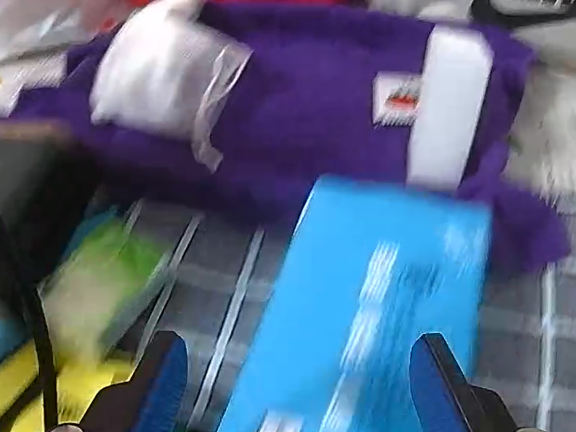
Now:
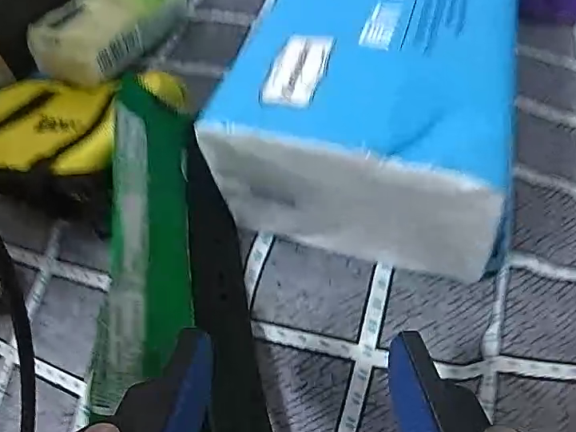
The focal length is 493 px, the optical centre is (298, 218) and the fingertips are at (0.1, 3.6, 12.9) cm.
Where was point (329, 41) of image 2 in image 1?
[299, 422]
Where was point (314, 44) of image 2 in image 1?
[286, 425]
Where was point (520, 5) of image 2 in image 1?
[491, 264]
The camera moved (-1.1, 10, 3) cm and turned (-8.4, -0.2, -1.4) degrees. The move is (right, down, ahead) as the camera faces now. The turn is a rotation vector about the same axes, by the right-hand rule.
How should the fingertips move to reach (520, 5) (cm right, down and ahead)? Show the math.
In image 1: (491, 264)
Lens distortion: too large to triangulate
Estimated depth ≈ 21.9 cm
Right of the camera ≈ 11.4 cm
Down from the camera ≈ -11.0 cm
From the fingertips = (right, down, depth) − fingertips = (11.4, -11.0, 21.9) − (0.1, 3.6, 12.9) = (11.3, -14.6, 9.0) cm
Is that point where the fingertips would close? no
